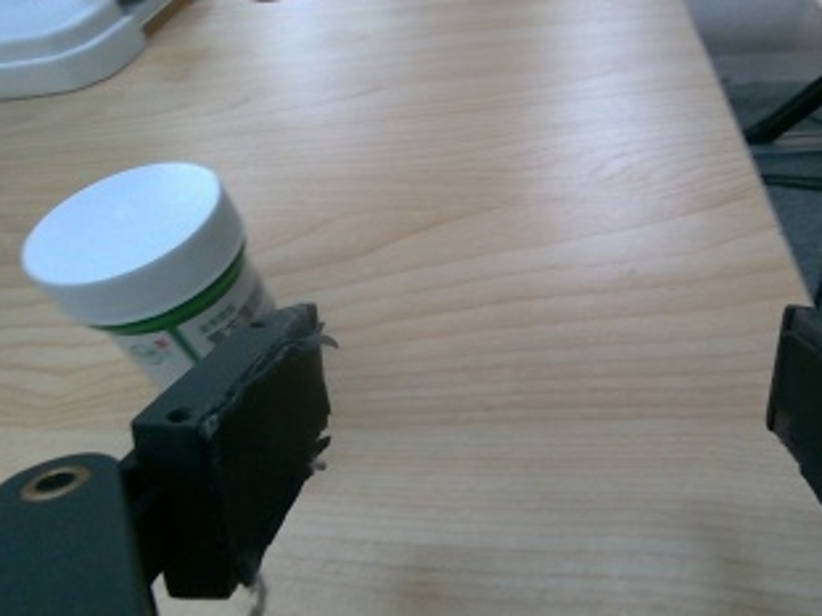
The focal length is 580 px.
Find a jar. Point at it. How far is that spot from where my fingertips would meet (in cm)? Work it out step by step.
Where the fingertips would meet: pixel (546, 347), depth ≈ 11.2 cm
Jar: pixel (151, 270), depth ≈ 11.1 cm
Ahead = object depth - fingertip depth = 11.1 - 11.2 = -0.1 cm
Right of the fingertips ≈ -7.7 cm
Down from the fingertips ≈ -1.5 cm
Total distance = sqrt(ahead^2 + right^2 + down^2) = sqrt((-0.1)^2 + (-7.7)^2 + (-1.5)^2) = 7.8 cm
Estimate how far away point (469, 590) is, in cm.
11.4
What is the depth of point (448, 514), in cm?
12.6
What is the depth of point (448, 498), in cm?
12.8
